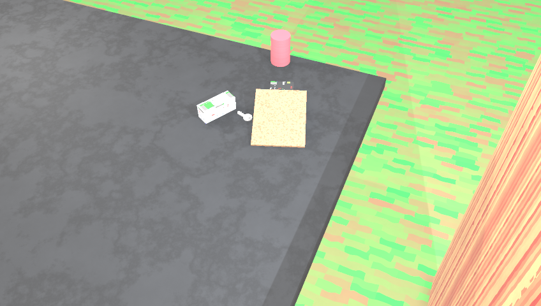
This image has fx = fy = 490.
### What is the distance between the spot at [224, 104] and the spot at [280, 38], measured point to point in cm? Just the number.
20.7

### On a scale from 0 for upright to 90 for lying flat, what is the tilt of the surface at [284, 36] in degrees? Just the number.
89

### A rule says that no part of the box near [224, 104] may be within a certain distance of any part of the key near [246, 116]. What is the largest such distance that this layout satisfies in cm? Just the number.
1.0

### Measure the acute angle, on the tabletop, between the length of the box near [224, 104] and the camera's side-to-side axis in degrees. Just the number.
37

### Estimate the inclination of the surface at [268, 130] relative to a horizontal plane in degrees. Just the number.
12

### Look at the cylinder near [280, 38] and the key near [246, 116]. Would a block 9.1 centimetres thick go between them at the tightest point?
yep

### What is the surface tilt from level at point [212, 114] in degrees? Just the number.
90

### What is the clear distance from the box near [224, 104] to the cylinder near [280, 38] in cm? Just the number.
15.8

